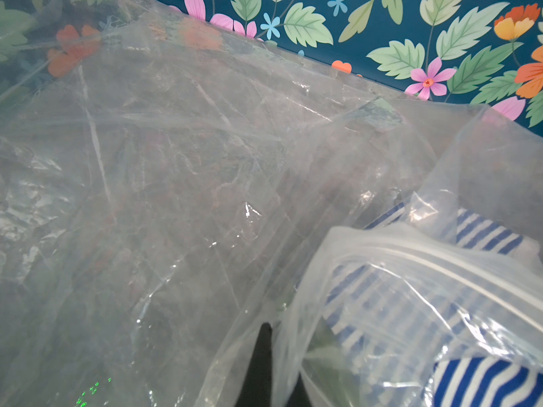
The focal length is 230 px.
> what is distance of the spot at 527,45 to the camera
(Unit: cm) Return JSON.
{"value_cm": 26.4}
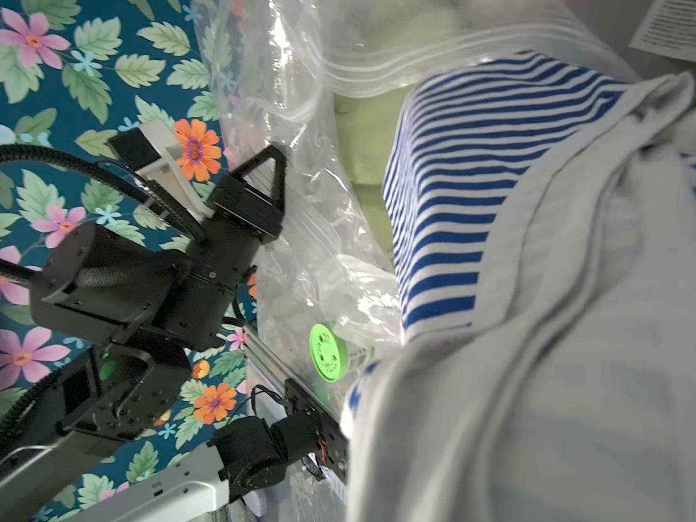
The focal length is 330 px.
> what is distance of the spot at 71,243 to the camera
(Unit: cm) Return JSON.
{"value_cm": 24.7}
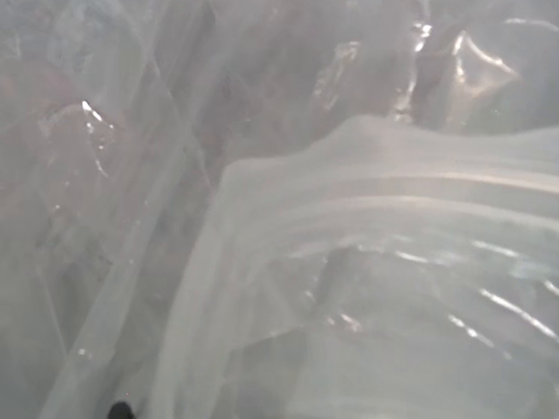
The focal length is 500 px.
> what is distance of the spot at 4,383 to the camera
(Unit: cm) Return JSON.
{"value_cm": 15.1}
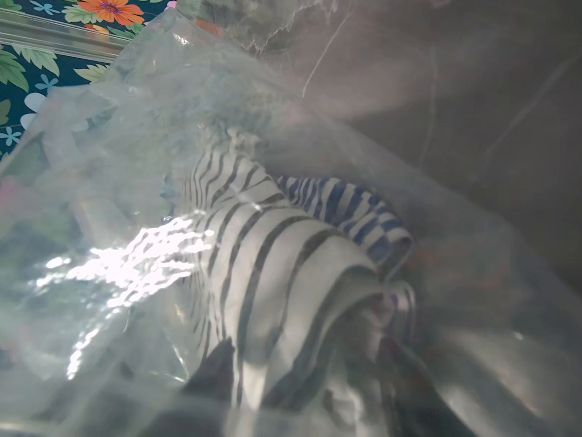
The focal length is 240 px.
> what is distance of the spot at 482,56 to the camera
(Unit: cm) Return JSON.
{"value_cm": 7.0}
